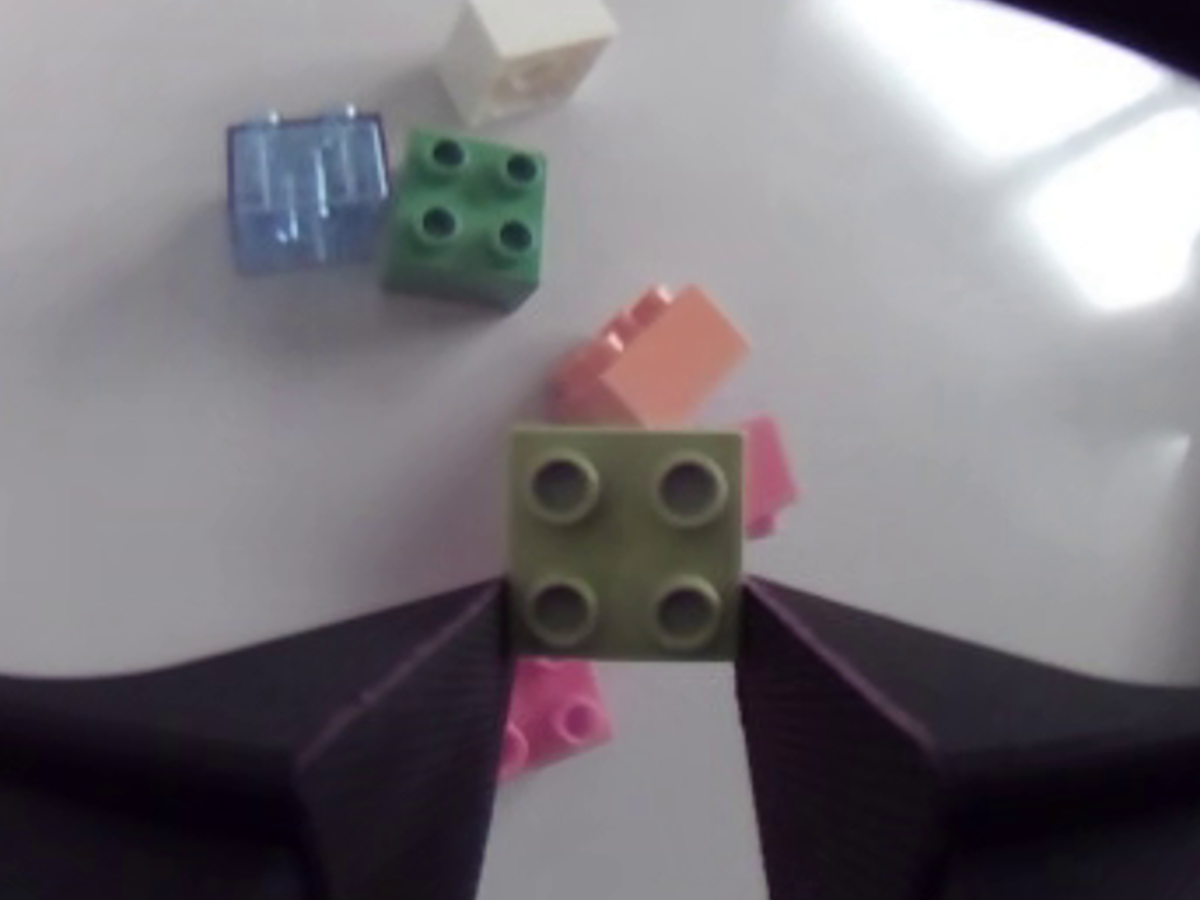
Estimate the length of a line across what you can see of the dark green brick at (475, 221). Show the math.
Physical span ≈ 3.2 cm
Edges: (389, 206), (541, 233)
Span in the image = √((541 − 389)² + (233 − 206)²) = 154 px
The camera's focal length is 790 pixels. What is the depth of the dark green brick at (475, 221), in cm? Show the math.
Distance from the camera = focal length × physical span ÷ span in the image = 790 × 3.2 ÷ 154 = 16.4 cm
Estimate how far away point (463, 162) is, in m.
0.157
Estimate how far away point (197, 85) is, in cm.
15.9
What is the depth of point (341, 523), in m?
0.154
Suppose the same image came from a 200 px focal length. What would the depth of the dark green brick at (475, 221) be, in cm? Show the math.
Distance from the camera = focal length × physical span ÷ span in the image = 200 × 3.2 ÷ 154 = 4.2 cm
